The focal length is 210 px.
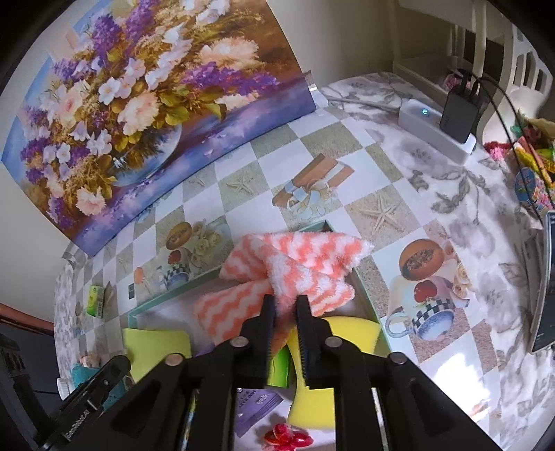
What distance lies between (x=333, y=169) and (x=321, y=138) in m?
0.06

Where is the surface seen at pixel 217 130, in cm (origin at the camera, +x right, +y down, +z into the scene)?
(-9.7, -17.2, 28.1)

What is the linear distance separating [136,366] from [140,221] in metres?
0.27

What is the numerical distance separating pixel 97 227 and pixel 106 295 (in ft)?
0.47

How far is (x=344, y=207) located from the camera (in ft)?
0.73

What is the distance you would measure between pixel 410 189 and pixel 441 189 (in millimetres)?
42

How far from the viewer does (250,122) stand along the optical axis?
285 millimetres

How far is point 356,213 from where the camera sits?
218 millimetres

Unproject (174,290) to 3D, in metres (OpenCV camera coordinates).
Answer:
(-0.128, 0.056, 0.231)

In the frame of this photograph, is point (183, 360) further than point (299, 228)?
No

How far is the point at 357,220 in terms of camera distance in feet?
0.71

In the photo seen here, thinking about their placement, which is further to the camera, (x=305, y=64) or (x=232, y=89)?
(x=305, y=64)

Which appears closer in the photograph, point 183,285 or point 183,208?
point 183,285

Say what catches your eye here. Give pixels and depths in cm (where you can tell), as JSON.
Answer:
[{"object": "orange-and-white zigzag cloth", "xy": [295, 264], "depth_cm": 13.5}, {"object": "yellow sponge", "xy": [315, 406], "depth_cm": 13.1}, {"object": "black adapter", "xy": [450, 120]}]

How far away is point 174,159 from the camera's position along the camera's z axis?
294 millimetres

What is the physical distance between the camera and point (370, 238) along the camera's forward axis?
0.20m

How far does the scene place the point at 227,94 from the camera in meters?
0.24

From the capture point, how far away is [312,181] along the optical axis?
0.804 feet
